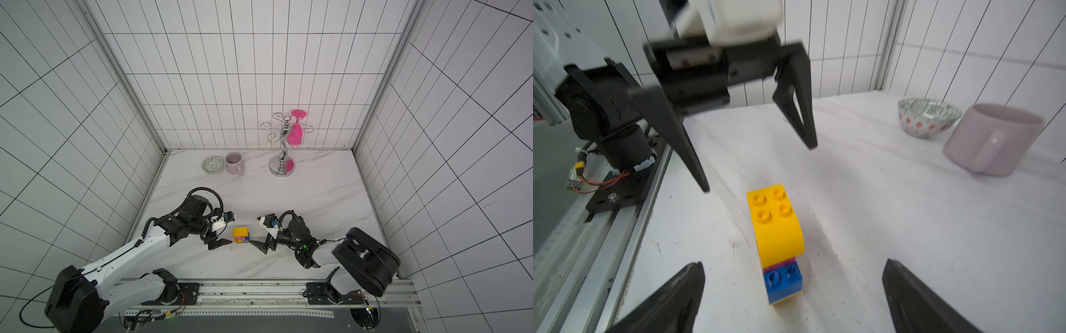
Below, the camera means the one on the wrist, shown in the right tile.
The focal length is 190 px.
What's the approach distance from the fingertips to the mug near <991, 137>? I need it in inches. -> Approx. 7.9 in.
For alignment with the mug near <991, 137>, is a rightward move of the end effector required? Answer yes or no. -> yes
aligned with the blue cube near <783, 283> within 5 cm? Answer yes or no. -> no
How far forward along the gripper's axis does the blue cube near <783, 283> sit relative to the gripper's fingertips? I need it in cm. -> About 3.8 cm, forward only.
